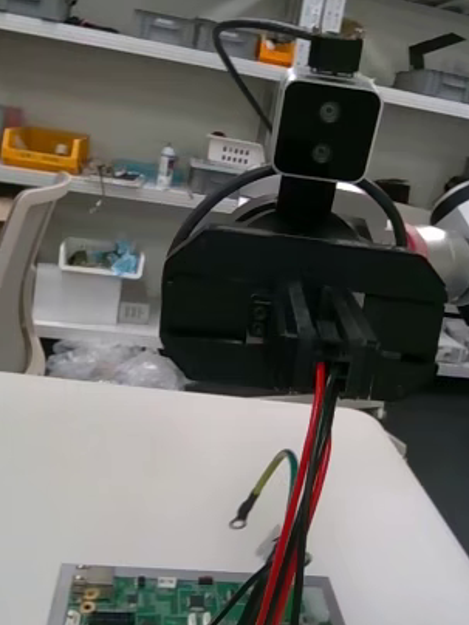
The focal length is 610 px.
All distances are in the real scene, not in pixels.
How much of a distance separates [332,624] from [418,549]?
39.9 cm

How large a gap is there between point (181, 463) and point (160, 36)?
198.0 centimetres

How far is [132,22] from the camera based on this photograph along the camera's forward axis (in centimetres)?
259.2

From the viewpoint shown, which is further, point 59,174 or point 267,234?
point 59,174

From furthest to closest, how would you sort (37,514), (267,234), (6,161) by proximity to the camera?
(6,161) → (37,514) → (267,234)

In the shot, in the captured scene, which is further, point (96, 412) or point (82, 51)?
point (82, 51)

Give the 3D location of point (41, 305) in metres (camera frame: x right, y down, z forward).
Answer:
(-0.831, -0.032, 2.644)

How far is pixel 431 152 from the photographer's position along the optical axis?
304.0 centimetres

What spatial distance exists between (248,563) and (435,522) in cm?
29.8

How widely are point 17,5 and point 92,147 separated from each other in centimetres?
65.5

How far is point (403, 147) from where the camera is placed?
118.55 inches

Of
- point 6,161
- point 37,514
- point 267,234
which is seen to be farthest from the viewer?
point 6,161

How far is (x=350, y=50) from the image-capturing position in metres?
0.251

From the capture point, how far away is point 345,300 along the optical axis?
9.11 inches

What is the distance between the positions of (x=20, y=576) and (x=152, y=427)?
1.134 feet

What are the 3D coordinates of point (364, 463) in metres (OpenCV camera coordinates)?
(0.204, 0.236, 0.956)

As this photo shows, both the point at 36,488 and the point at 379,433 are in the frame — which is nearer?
the point at 36,488

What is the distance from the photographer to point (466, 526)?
207.1cm

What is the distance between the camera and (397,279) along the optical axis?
0.243 meters

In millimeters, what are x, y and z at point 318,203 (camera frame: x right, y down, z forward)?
(40, -52, 286)

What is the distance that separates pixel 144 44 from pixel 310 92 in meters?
2.270

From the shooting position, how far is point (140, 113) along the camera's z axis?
270.8 centimetres

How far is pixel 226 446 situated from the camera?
3.022ft
